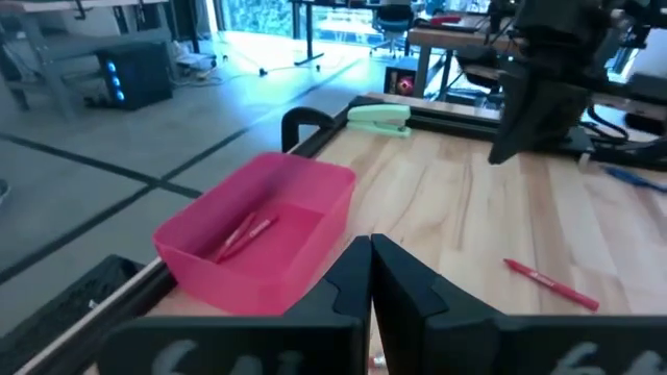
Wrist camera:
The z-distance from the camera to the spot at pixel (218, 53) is 4.28 m.
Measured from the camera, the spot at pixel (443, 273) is 0.34 m away.
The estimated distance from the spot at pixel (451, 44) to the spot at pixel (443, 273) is 1.63 m.
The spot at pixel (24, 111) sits 2.79 m from the camera.
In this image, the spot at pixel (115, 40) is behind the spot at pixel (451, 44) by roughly 1.15 m.
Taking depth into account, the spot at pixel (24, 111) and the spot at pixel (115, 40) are 0.96 m apart.
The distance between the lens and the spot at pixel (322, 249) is 0.33 m.
